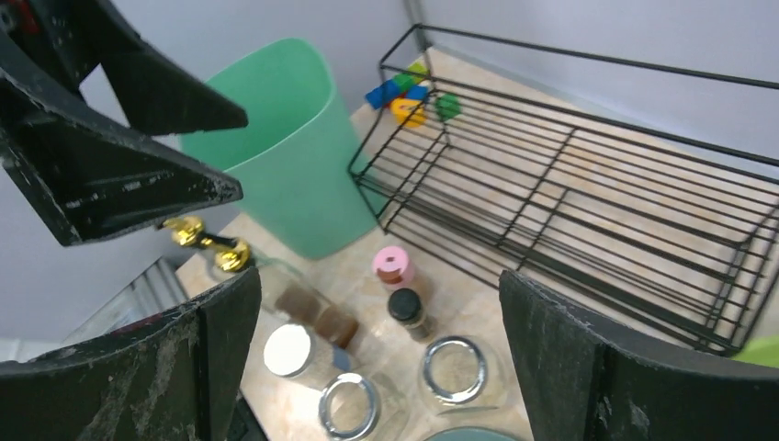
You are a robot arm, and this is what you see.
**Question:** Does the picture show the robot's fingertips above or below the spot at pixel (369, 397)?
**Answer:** above

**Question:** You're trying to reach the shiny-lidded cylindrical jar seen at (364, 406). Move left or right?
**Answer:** left

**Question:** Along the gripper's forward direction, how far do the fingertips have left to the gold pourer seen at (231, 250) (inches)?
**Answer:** 6 inches

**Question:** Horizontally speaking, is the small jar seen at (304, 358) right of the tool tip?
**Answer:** no

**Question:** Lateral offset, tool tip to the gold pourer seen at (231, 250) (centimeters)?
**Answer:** left: 15 centimeters

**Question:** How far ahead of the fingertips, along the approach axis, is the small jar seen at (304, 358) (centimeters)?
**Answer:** 8 centimeters

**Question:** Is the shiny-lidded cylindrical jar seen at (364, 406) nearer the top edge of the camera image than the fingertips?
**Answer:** no

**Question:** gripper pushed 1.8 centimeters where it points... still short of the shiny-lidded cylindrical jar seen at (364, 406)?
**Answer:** yes

